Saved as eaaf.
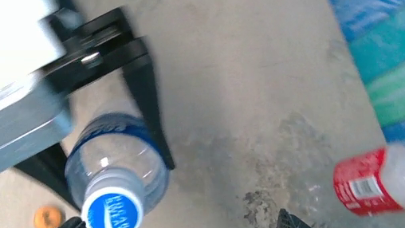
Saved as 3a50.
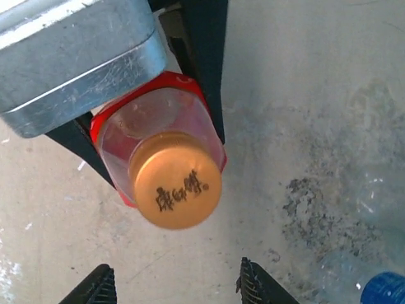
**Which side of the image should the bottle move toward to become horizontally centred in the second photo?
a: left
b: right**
a

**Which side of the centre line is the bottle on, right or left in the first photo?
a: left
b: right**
a

